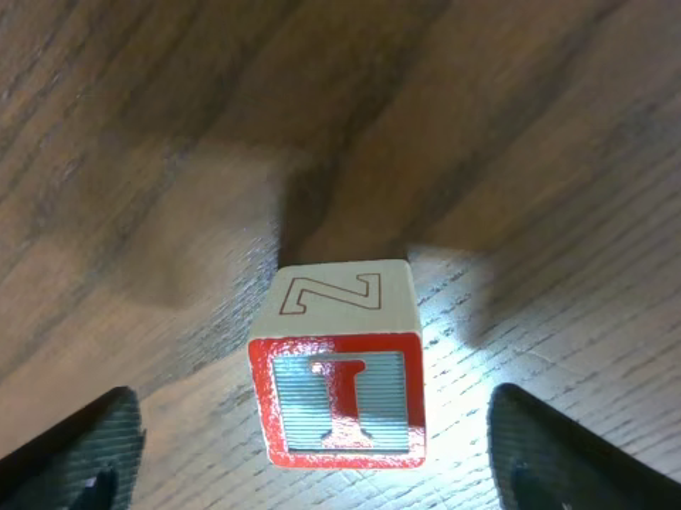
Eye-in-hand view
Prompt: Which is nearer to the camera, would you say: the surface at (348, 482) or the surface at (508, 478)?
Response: The surface at (508, 478).

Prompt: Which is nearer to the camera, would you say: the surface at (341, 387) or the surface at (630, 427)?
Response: The surface at (341, 387).

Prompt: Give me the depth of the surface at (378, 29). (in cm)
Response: 8.5 cm.

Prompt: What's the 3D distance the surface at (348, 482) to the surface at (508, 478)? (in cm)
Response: 5.5 cm.

